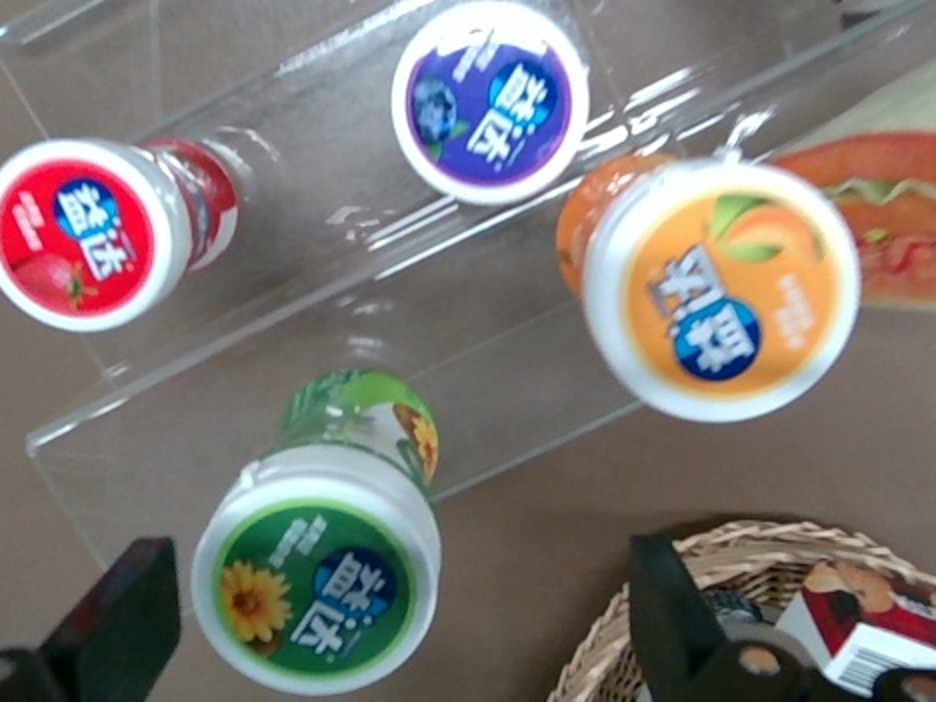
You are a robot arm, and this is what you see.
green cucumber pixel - Not found.
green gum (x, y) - column 319, row 567
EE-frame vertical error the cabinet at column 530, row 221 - Not in the image.
